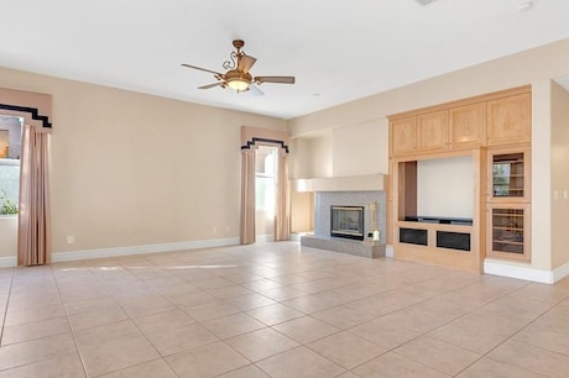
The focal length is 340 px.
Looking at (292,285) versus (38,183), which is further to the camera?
(38,183)

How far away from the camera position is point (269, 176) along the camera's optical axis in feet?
29.2

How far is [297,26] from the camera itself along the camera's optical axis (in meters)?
3.98

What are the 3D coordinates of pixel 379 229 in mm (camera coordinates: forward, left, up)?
(6596, -1850, -788)

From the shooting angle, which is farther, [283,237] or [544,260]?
[283,237]

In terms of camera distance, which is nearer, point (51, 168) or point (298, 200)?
point (51, 168)

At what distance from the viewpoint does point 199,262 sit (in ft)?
19.0

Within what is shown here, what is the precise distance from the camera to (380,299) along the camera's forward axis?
3746 mm

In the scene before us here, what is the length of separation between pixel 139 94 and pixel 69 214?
2.58 metres

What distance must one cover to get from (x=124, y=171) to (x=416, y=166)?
5611 mm

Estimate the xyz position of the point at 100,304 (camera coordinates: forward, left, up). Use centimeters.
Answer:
(357, 196, -123)

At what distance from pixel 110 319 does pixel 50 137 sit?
13.2 ft

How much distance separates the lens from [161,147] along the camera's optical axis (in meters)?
6.88

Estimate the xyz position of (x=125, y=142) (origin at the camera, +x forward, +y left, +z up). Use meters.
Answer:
(6.44, 3.03, 0.88)

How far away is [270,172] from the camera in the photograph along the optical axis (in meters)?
8.97

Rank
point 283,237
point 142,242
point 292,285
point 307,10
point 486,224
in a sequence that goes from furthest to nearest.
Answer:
point 283,237
point 142,242
point 486,224
point 292,285
point 307,10

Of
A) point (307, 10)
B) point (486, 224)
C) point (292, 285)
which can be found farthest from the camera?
point (486, 224)

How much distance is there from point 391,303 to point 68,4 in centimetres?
466

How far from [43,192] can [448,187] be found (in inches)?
271

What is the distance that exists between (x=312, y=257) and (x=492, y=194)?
314 centimetres

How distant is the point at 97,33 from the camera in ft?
13.8

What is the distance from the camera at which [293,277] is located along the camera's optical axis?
4783 millimetres

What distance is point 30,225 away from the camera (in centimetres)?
542
